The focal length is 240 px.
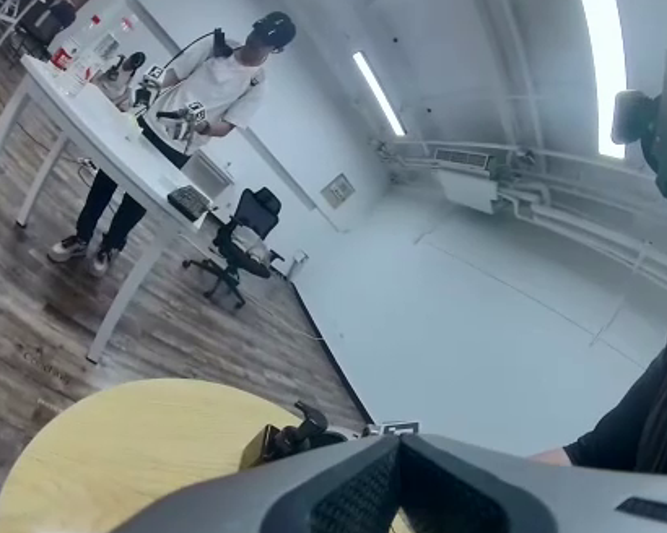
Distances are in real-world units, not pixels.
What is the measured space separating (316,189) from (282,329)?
2884 millimetres

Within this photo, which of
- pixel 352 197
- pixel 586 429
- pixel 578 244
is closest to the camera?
pixel 586 429

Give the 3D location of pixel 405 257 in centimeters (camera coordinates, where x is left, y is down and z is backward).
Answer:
(-109.2, -15.6, -366.2)

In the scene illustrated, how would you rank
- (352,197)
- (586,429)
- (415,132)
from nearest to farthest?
1. (586,429)
2. (415,132)
3. (352,197)

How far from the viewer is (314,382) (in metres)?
2.492

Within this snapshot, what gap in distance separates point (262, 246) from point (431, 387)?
235.6cm

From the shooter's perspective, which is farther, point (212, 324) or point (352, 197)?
point (352, 197)

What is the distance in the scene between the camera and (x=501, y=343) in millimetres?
1993

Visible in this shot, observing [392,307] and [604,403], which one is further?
[392,307]

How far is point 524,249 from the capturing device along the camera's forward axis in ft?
7.962

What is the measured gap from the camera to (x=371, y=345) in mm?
3076

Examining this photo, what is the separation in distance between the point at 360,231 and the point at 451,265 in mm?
2269

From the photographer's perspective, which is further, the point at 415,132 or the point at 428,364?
the point at 415,132

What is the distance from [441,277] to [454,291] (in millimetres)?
318

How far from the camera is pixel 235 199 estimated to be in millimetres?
4486

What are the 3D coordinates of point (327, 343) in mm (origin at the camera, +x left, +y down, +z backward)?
(114, 1148, -3611)

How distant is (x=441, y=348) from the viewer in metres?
2.411

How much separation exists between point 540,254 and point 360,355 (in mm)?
2645

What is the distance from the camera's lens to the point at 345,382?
2954 millimetres

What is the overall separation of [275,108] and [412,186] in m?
2.915

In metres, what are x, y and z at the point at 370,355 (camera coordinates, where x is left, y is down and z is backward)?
(-0.439, 1.137, -2.997)

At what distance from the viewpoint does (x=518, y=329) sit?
1.956 metres

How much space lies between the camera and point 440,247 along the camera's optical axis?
333.9 centimetres
